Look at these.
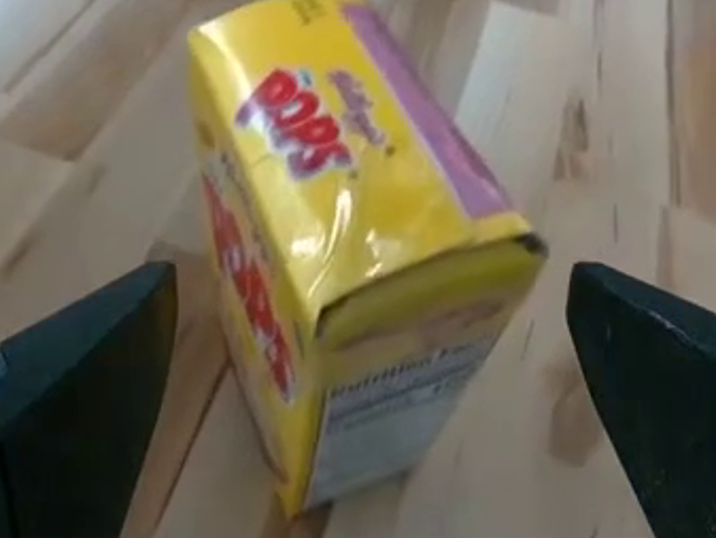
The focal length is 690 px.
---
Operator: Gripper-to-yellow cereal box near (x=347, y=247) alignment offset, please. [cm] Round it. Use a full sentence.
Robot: The alignment correction needed for the yellow cereal box near (x=347, y=247) in the end effector's frame is 1 centimetre left and 1 centimetre up.
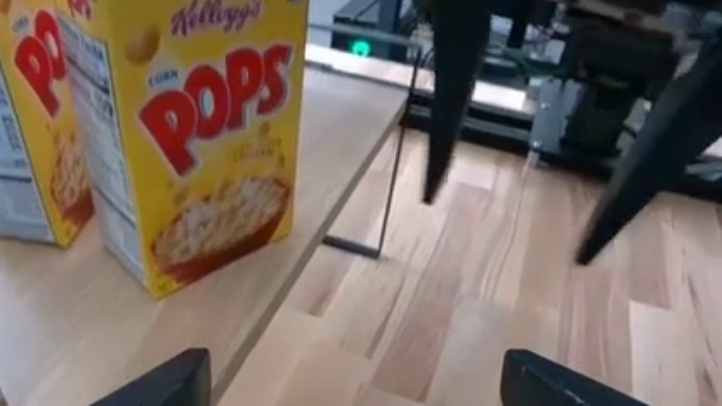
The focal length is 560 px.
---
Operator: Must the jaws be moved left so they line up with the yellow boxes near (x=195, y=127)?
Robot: yes
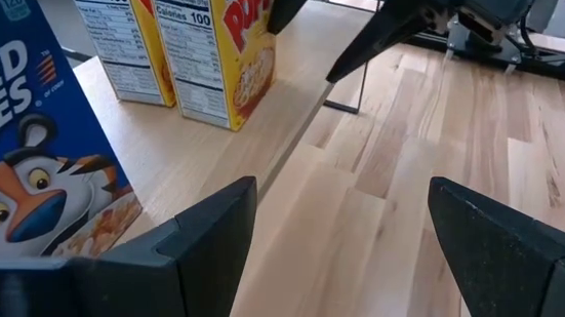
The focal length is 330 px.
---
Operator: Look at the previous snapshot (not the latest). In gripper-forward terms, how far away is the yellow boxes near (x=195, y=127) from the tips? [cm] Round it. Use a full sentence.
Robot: Counting only the direction the gripper points, the yellow boxes near (x=195, y=127) are ahead of the jaw tips by 10 centimetres.
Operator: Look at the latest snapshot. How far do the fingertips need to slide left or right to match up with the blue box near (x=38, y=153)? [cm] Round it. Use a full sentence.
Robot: Measured left/right from the fingertips, the blue box near (x=38, y=153) sits 11 centimetres left.
